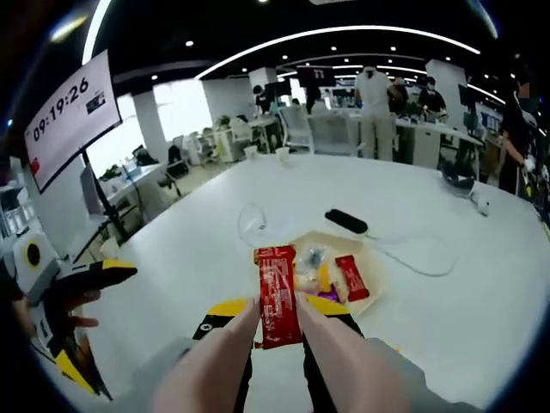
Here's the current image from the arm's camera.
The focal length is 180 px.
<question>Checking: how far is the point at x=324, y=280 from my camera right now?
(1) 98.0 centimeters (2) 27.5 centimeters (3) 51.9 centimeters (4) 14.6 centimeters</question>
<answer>2</answer>
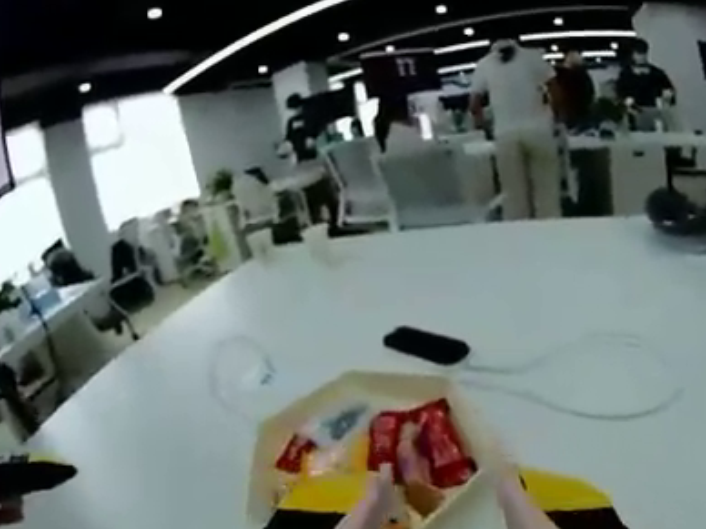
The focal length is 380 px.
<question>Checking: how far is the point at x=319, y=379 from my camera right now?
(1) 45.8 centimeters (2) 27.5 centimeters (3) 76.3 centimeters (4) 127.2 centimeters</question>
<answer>1</answer>
